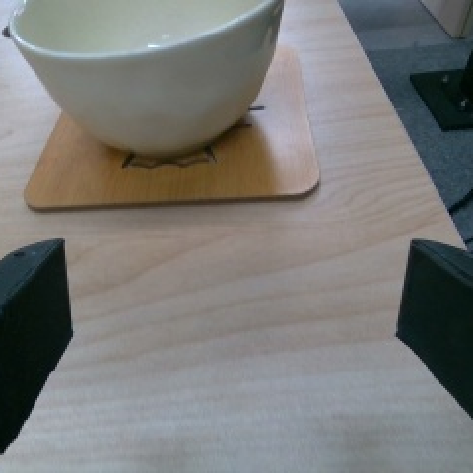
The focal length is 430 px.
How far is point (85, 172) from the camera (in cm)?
21.3
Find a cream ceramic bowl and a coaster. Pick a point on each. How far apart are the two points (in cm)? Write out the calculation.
Cream ceramic bowl: pixel (150, 66), depth ~ 15.1 cm
Coaster: pixel (257, 164), depth ~ 19.9 cm
Difference across the image ~ 5.1 cm
Depth difference = 19.9 - 15.1 = 4.8 cm
Total distance = sqrt(difference across the image**2 + depth difference**2) = sqrt(5.1**2 + 4.8**2) = 7.0 cm
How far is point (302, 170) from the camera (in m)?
0.192
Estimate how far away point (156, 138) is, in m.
0.188
